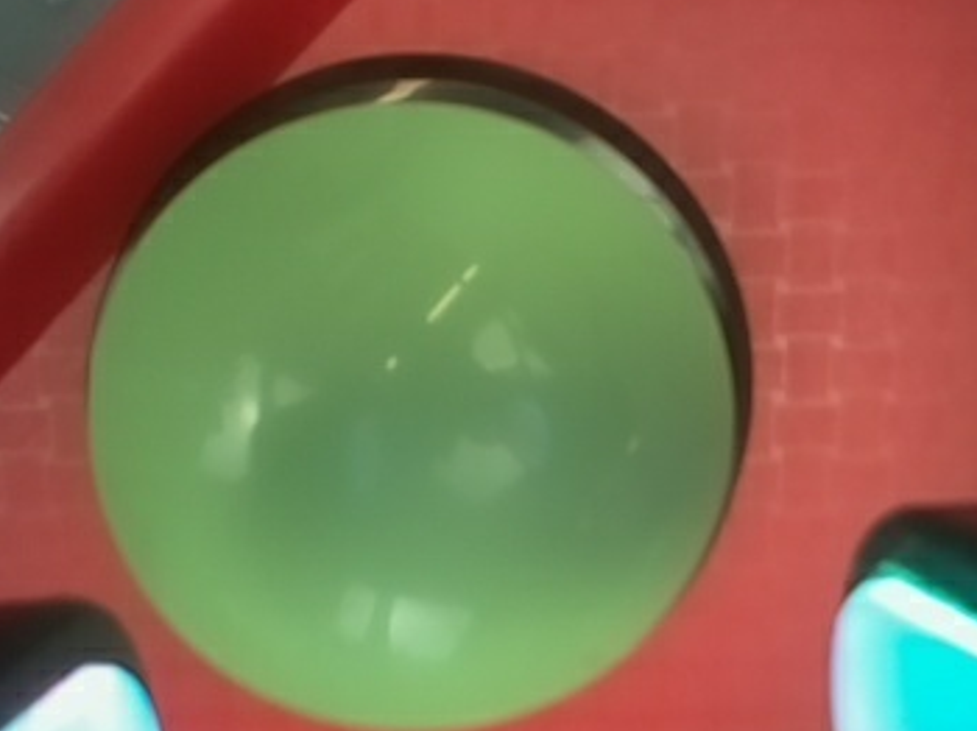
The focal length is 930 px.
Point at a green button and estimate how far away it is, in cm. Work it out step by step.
Pixel: (414, 422)
Opposite edges: (90, 403), (743, 403)
Size in the image = 743 − 90 = 653 px
True size ≈ 7.0 cm
Depth = focal length × true size ÷ size in the image = 930 × 7.0 ÷ 653 = 10.0 cm
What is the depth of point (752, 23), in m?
0.126
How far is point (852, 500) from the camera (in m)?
0.135
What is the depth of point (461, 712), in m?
0.102
